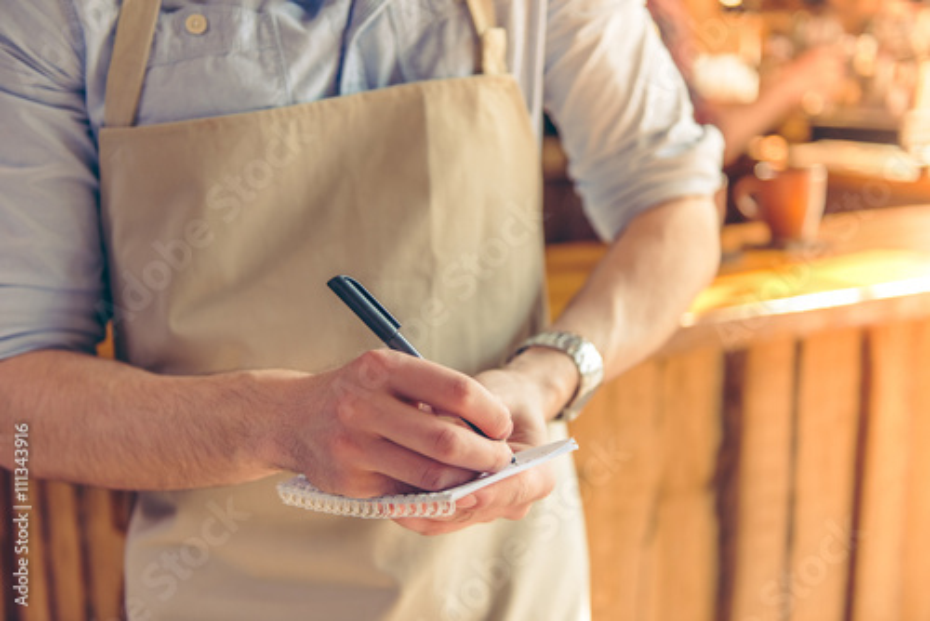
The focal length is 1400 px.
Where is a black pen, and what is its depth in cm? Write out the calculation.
Position in the image: (376, 318)
Opposite edges: (337, 276), (486, 436)
Span in pixels = sqrt((486 - 337)^2 + (436 - 276)^2) = 219 px
True span: about 12.1 cm
Depth = focal length * true span / span in pixels = 1400 * 12.1 / 219 = 77.4 cm
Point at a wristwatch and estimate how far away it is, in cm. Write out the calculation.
Position in the image: (581, 361)
Opposite edges: (553, 331), (590, 396)
Span in pixels = sqrt((590 - 553)^2 + (396 - 331)^2) = 75 px
True span: about 5.0 cm
Depth = focal length * true span / span in pixels = 1400 * 5.0 / 75 = 93.3 cm
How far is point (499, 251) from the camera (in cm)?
91.7
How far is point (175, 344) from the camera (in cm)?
84.9
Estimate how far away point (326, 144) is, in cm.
85.6
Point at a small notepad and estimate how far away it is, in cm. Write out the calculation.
Position in the image: (411, 502)
Opposite edges: (285, 502), (575, 447)
Span in pixels = sqrt((575 - 285)^2 + (502 - 447)^2) = 295 px
True span: about 15.7 cm
Depth = focal length * true span / span in pixels = 1400 * 15.7 / 295 = 74.5 cm
